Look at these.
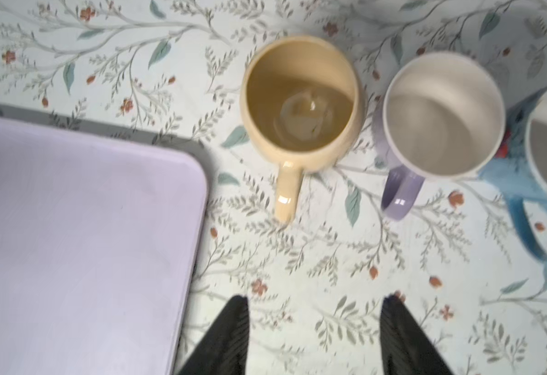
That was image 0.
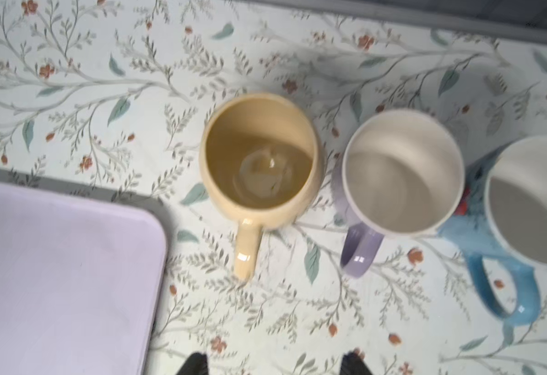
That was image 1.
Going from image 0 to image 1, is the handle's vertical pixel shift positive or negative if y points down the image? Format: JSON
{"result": "positive"}
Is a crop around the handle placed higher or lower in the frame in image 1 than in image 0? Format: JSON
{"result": "lower"}
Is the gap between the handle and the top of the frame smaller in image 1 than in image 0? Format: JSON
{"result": "no"}
